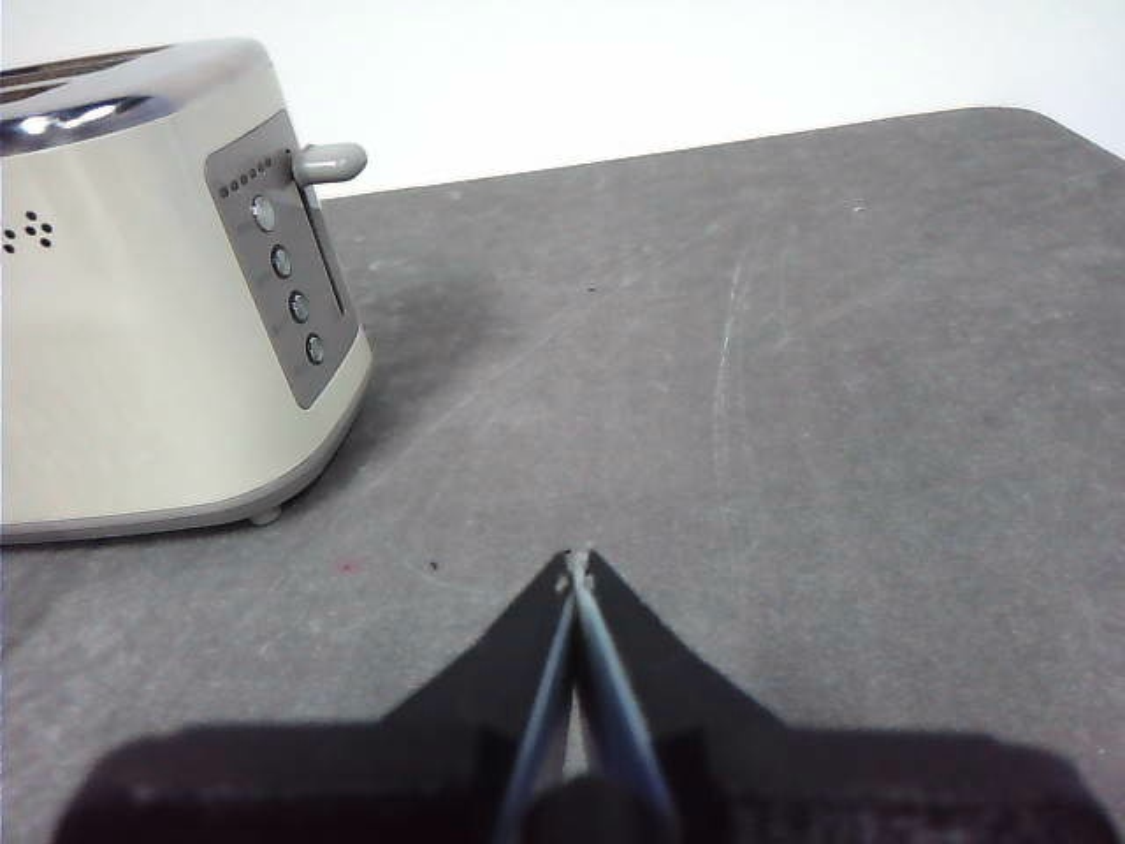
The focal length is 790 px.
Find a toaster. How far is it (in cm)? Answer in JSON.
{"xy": [188, 359], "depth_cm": 30.5}
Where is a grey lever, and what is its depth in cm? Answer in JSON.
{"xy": [322, 162], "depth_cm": 34.3}
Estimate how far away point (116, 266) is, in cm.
28.0
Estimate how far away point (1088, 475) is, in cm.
30.8
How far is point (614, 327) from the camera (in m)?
0.469
